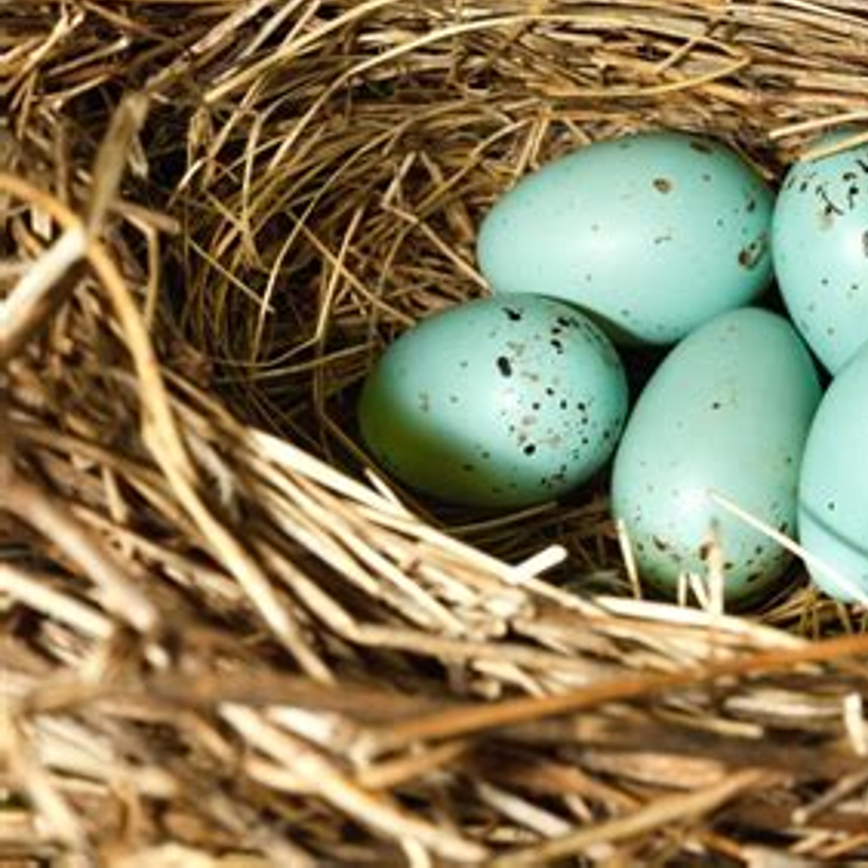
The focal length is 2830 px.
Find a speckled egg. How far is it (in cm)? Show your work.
Pixel: (635, 235)
Opposite edges: (478, 241), (767, 229)
Span in the image = √((767 − 478)² + (241 − 229)²) = 289 px
Actual span ≈ 2.7 cm
Distance = focal length × actual span / span in the image = 2830 × 2.7 / 289 = 26.4 cm
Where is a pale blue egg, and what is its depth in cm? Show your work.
Pixel: (718, 450)
Opposite edges: (672, 592), (758, 312)
Span in the image = √((758 − 672)² + (592 − 312)²) = 293 px
Actual span ≈ 2.7 cm
Distance = focal length × actual span / span in the image = 2830 × 2.7 / 293 = 26.1 cm
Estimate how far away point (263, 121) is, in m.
0.265
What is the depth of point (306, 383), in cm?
27.2
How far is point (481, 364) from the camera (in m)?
0.257
